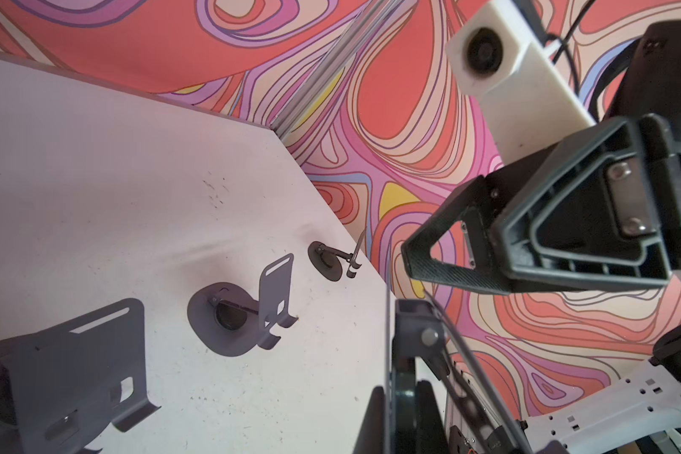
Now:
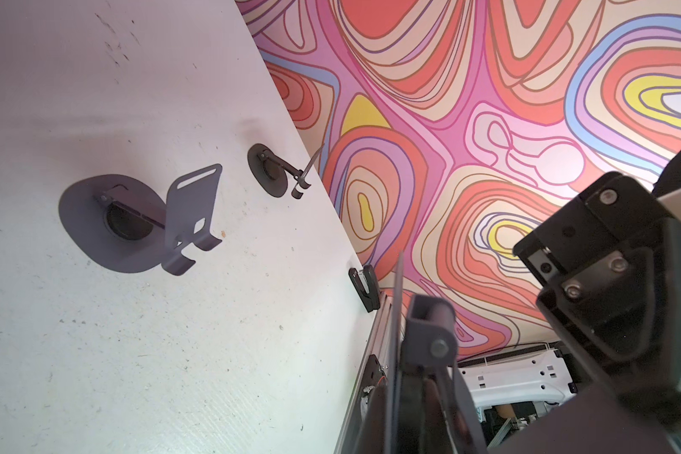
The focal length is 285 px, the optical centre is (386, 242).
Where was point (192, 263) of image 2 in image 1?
[278, 339]
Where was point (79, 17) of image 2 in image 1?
[194, 185]
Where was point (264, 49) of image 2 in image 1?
[309, 173]
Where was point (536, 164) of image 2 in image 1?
hidden
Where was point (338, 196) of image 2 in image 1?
[387, 271]
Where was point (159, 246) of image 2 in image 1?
[253, 329]
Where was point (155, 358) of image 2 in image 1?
[257, 429]
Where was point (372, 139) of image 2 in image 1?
[406, 214]
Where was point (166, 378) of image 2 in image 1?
[266, 448]
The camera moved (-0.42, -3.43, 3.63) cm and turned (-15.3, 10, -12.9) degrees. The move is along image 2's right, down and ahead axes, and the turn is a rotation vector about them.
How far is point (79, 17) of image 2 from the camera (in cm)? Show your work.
In image 1: (194, 185)
Lens distortion: small, but non-square pixels can throw off triangulation
Estimated depth ≈ 27.1 cm
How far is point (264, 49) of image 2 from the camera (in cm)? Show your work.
In image 1: (309, 173)
Lens distortion: small, but non-square pixels can throw off triangulation
Estimated depth ≈ 61.4 cm
